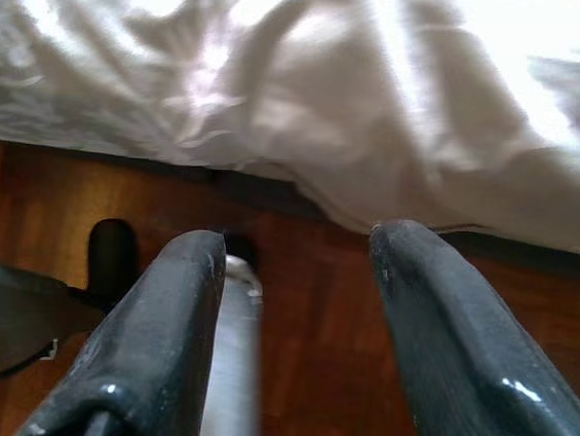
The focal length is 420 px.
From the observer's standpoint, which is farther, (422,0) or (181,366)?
(422,0)

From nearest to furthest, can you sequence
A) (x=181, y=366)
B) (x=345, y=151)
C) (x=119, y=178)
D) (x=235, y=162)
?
(x=181, y=366) < (x=345, y=151) < (x=235, y=162) < (x=119, y=178)

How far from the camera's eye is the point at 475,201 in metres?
0.244

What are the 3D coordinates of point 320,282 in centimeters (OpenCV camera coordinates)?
(5.1, 10.6, 68.2)

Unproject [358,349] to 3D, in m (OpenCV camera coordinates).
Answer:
(0.115, 0.219, 0.694)

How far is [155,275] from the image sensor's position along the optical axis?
0.229 feet

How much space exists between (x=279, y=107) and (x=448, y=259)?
0.550 feet

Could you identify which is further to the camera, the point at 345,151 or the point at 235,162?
the point at 235,162

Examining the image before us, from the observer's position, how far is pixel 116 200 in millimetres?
659

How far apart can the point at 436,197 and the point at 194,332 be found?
0.217 meters

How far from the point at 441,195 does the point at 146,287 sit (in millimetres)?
216

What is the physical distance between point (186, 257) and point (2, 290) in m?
0.381

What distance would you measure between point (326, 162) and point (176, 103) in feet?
0.322

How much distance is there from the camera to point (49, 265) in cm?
66.0

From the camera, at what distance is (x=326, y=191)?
0.299 m

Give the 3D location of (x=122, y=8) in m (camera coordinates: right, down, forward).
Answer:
(-0.083, -0.103, 0.201)

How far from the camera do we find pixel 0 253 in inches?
25.80

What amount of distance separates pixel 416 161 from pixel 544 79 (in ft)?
0.225

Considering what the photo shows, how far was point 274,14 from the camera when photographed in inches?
7.50

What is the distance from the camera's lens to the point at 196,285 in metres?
0.069

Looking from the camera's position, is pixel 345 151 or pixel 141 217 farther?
pixel 141 217

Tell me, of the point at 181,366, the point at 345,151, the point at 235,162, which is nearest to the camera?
the point at 181,366

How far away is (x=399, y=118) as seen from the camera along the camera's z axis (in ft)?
0.685
